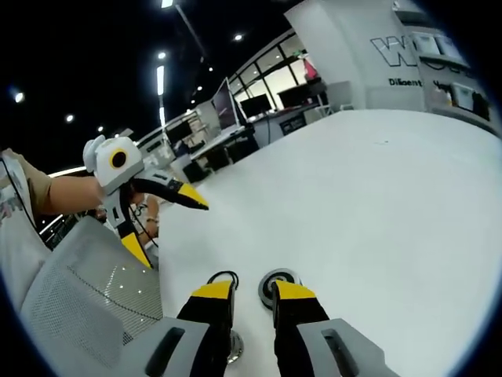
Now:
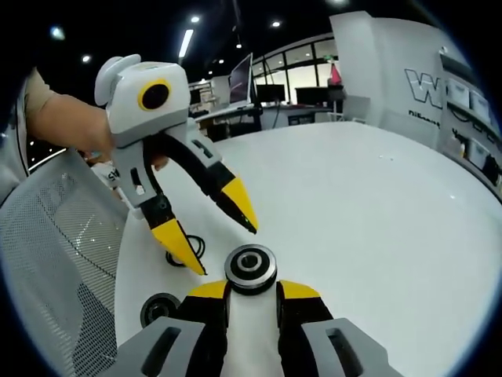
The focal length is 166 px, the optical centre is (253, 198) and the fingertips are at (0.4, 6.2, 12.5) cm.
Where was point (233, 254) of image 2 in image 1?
[264, 280]
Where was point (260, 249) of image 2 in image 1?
[283, 271]
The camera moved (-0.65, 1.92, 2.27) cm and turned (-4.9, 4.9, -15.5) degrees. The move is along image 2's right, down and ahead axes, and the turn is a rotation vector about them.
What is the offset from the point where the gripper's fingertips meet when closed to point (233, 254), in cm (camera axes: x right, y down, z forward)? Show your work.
Match in image 1: (264, 280)
Lens distortion: small
Corrected for the turn = (264, 280) rotated by (4.9, -4.9, 15.5) degrees = (230, 261)
Parallax in y = 261 - 254 = 7 px, too small to triangulate
Estimated depth: about 13.4 cm
Right of the camera = (x - centre x) * depth / focal length = (233 - 253) * 13.4 / 166 = -1.6 cm
Down from the camera = (y - centre y) * depth / focal length = (254 - 198) * 13.4 / 166 = 4.5 cm
From the fingertips = (right, down, depth) - fingertips = (-1.6, 4.5, 13.4) - (0.4, 6.2, 12.5) = (-2.0, -1.7, 0.9) cm
Would the fingertips close on that exact spot? maybe
